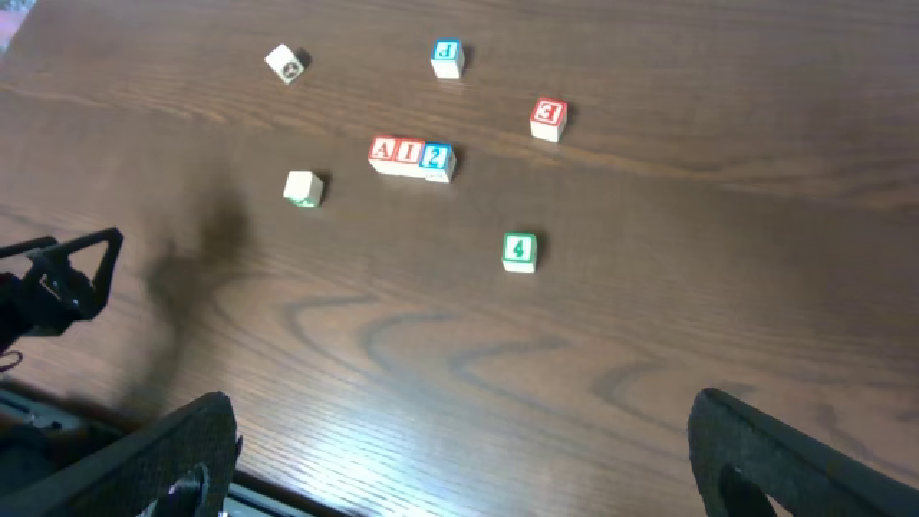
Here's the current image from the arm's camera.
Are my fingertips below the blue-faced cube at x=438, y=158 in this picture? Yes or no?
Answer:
yes
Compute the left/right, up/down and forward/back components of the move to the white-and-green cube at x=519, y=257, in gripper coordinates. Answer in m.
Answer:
0.058 meters to the right / 0.112 meters down / 0.327 meters forward
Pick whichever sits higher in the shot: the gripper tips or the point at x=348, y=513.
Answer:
the gripper tips
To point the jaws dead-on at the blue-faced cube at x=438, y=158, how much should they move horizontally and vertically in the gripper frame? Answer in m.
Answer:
0.020 meters to the left / 0.039 meters down
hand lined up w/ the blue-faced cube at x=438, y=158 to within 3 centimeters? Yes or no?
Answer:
no
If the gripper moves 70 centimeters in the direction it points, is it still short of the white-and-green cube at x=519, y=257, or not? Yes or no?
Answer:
no
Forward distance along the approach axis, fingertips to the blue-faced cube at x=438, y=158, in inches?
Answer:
16.4 inches
